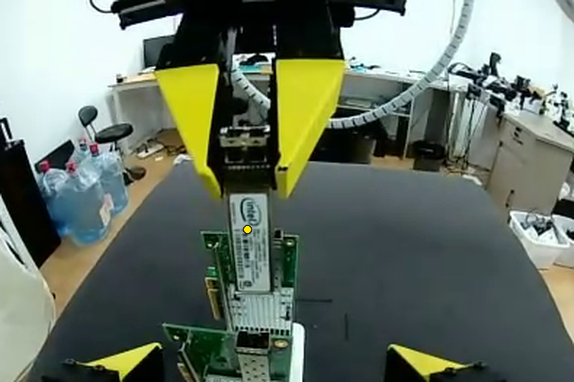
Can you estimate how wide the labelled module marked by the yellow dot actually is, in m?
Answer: 0.014 metres.
